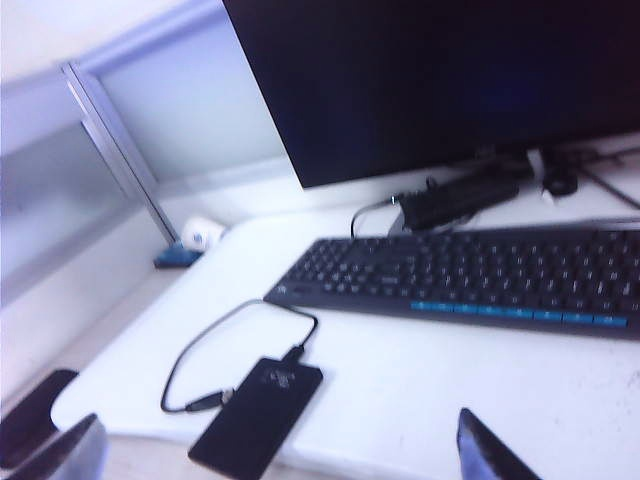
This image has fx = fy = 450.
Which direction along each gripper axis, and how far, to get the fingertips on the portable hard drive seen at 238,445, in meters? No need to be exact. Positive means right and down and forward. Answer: -0.07, 0.28, 0.18
